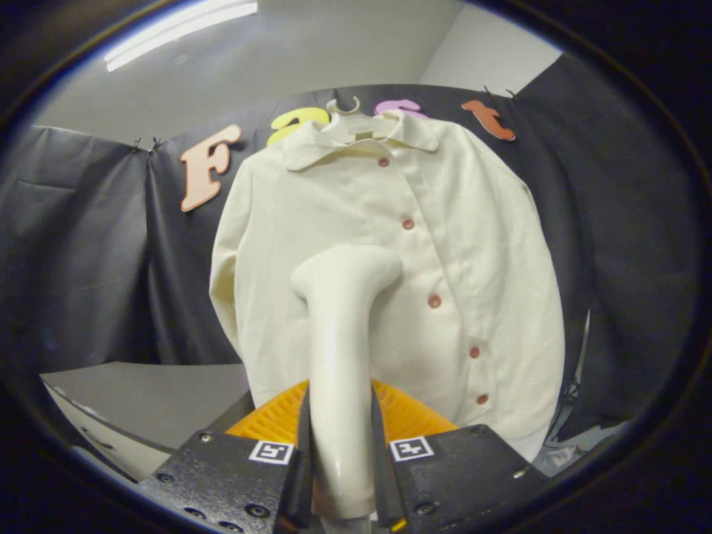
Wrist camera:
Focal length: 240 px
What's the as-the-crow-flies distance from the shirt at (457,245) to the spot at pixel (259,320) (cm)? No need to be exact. 25 cm
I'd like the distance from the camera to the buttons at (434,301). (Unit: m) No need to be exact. 0.25 m
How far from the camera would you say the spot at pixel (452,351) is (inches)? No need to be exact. 9 in
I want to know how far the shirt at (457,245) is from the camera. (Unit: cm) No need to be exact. 27 cm
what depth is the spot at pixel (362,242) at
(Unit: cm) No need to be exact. 27 cm
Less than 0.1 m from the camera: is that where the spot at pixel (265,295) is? No
